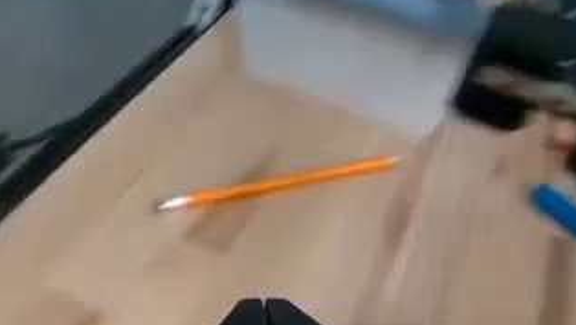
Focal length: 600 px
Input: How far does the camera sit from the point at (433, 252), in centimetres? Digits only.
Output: 38.8
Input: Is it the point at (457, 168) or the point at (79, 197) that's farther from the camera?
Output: point at (457, 168)
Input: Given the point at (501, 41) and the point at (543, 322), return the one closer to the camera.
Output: point at (543, 322)
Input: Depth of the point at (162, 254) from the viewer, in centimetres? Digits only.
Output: 34.7
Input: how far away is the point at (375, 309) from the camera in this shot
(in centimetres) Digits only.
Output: 34.4
